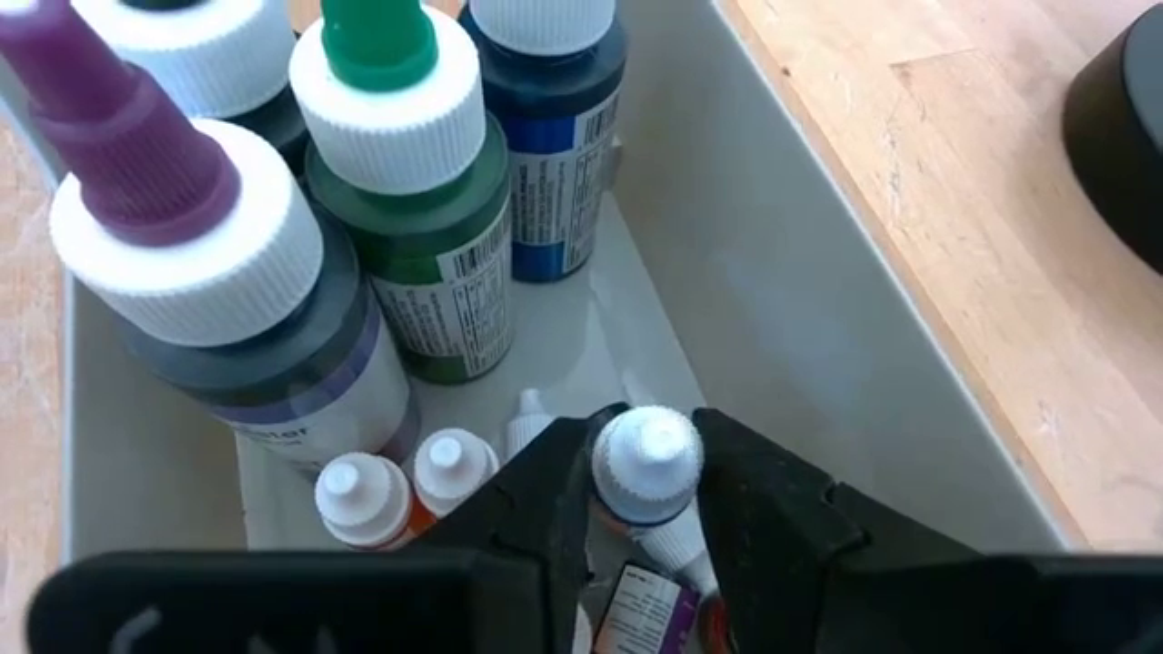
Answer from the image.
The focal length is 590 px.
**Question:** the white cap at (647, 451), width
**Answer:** about 1.6 cm

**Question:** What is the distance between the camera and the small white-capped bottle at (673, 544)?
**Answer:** about 14.0 cm

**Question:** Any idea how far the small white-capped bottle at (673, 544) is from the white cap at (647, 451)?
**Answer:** about 6.5 cm

